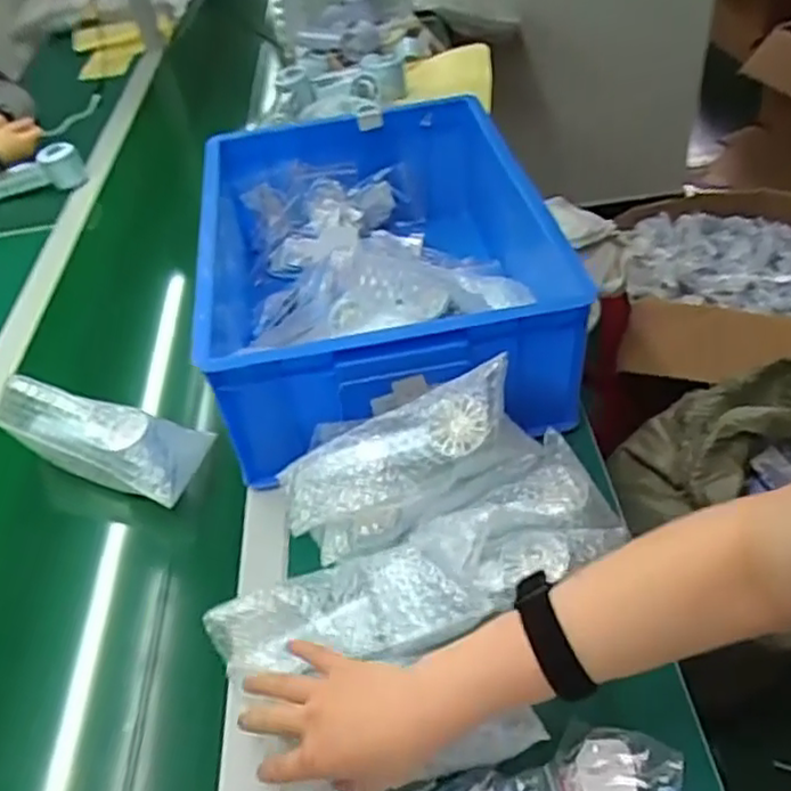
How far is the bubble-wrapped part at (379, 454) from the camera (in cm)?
61.3
